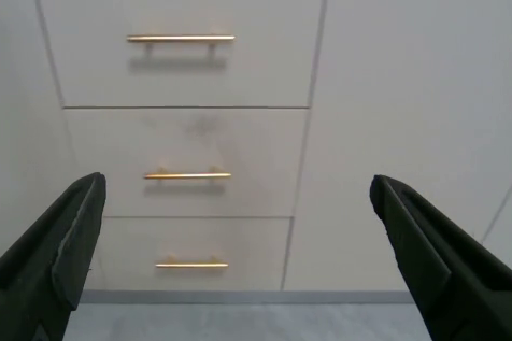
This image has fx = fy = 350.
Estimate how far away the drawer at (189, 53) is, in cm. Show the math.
Actual span ~ 40.6 cm
Edge pixels: (53, 53), (313, 53)
Span in pixels = 313 - 53 = 260 px
Distance = focal length * actual span / span in pixels = 350 * 40.6 / 260 = 54.7 cm
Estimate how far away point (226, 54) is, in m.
0.55
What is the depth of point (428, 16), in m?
0.53
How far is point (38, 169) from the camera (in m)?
0.67
